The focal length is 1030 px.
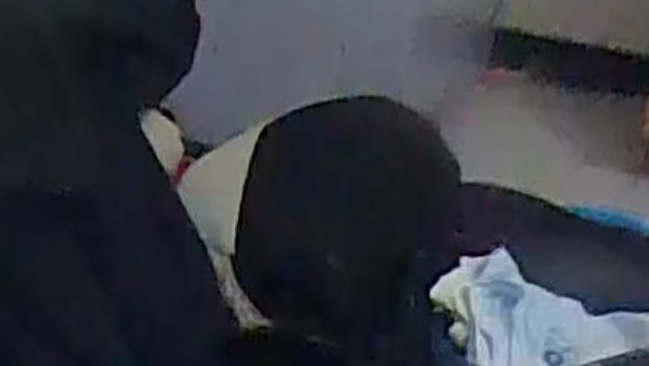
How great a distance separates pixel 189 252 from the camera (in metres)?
1.013

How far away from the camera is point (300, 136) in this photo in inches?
48.48

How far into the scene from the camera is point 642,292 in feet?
3.682

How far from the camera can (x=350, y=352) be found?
41.03 inches

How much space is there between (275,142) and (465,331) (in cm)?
39.1

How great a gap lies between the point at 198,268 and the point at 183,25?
1.058ft

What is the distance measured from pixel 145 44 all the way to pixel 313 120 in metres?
0.217

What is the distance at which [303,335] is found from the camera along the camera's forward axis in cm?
104.8

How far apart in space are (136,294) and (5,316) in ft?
0.425

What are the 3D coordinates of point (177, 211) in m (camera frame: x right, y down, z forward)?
(-0.147, 0.028, 1.015)

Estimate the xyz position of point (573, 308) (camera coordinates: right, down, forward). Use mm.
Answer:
(242, 123, 1028)

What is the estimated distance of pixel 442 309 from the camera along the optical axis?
38.45 inches

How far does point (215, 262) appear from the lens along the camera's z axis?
1.022 meters

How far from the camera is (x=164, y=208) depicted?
100.8 centimetres

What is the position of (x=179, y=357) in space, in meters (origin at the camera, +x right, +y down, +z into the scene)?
(-0.146, 0.176, 1.014)

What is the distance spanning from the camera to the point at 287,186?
1274mm
